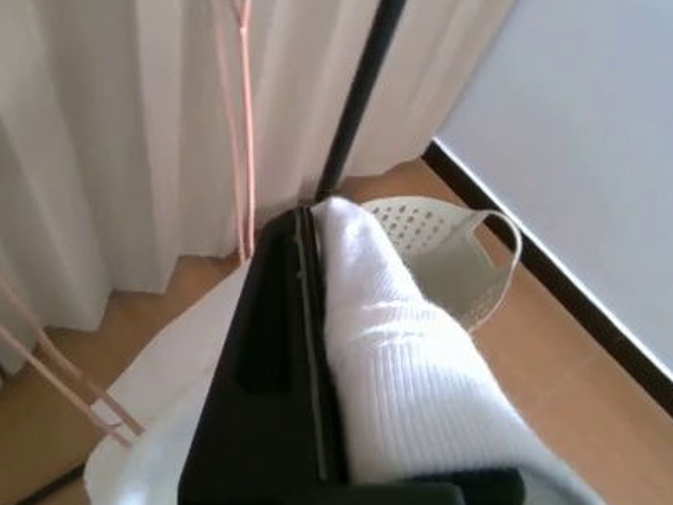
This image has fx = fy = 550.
Between pixel (x=17, y=421) and pixel (x=521, y=148), the one closer to the camera is pixel (x=17, y=421).
As far as I can tell, pixel (x=620, y=363) is 1.65 meters from the camera.
The distance from the camera to pixel (x=245, y=5) is 0.85 meters.
Pixel (x=0, y=398) has a depth from the camera of 1.19 meters.
Depth-wise, of pixel (x=91, y=289) and pixel (x=512, y=156), the nearer is pixel (x=91, y=289).
distance from pixel (x=91, y=289) to pixel (x=0, y=398) is roughly 0.33 meters
